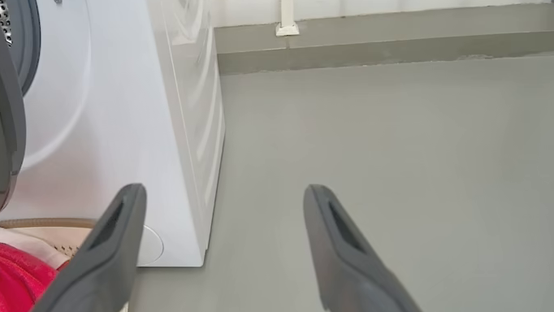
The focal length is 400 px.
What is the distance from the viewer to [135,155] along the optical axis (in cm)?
52.8

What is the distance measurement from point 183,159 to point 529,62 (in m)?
1.250

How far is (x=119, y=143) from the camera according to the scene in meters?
0.516

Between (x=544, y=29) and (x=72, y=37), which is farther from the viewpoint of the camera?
(x=544, y=29)

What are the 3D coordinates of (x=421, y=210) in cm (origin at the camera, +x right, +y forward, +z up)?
(27.4, 82.2, -10.6)

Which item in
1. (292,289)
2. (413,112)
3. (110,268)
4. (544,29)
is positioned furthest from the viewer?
(544,29)

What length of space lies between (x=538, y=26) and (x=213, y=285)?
131.7 centimetres

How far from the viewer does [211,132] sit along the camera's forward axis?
82.0 cm

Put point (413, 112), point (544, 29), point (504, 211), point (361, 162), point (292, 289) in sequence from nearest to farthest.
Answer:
point (292, 289) < point (504, 211) < point (361, 162) < point (413, 112) < point (544, 29)

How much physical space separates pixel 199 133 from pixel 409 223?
426 mm

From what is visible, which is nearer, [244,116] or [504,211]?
[504,211]

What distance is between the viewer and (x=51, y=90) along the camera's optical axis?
1.601 ft

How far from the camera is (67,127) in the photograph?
503 mm

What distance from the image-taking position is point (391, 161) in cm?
95.5

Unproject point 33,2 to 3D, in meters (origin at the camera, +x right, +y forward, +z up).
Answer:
(-0.281, 0.425, 0.180)

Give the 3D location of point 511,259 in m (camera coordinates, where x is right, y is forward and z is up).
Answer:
(0.384, 0.718, -0.173)

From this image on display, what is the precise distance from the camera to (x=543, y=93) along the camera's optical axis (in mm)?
1190

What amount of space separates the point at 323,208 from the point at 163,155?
1.506 feet

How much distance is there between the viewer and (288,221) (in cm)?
79.8

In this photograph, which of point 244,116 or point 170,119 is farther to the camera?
point 244,116

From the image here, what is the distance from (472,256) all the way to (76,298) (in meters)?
0.765

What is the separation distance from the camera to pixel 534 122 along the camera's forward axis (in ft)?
3.505

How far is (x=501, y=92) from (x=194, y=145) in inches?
37.34
